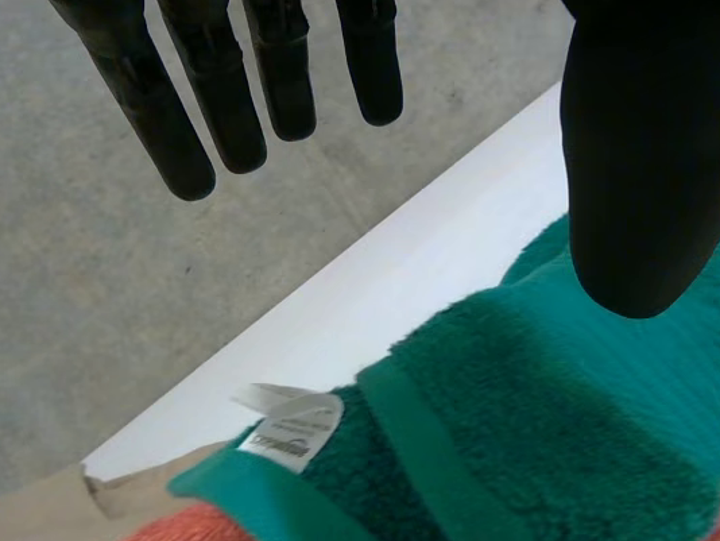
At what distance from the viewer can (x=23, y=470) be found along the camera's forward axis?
0.583 m

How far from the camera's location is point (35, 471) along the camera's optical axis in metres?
0.587

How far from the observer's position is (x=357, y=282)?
22.92 inches

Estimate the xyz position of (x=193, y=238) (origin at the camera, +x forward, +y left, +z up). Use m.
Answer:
(0.620, 0.194, 0.038)

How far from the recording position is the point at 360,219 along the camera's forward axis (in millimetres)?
694

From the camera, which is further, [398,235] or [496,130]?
[496,130]

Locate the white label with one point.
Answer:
(290, 426)

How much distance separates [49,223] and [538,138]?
1.828 ft

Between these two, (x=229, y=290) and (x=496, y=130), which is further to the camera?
(x=496, y=130)

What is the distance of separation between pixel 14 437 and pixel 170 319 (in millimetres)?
201

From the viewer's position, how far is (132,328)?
0.607 m

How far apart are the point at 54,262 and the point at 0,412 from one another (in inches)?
6.64

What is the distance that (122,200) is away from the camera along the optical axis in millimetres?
588

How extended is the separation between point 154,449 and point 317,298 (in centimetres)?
22.6

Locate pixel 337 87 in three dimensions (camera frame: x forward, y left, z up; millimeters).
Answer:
(662, 28, 232)

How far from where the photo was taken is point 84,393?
1.958 ft

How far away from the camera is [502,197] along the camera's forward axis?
0.541 m
